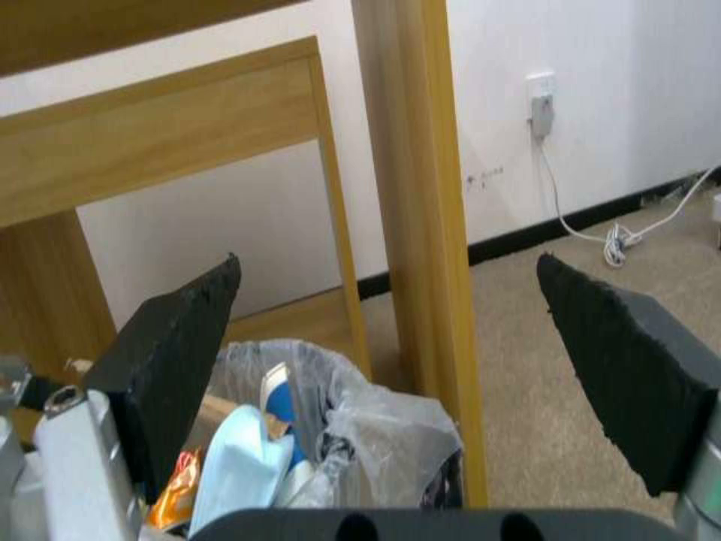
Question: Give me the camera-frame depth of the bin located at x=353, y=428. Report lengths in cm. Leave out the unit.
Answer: 24.7

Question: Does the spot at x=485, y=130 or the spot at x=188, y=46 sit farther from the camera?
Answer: spot at x=485, y=130

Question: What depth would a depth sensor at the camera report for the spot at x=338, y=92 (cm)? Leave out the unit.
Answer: 94.7

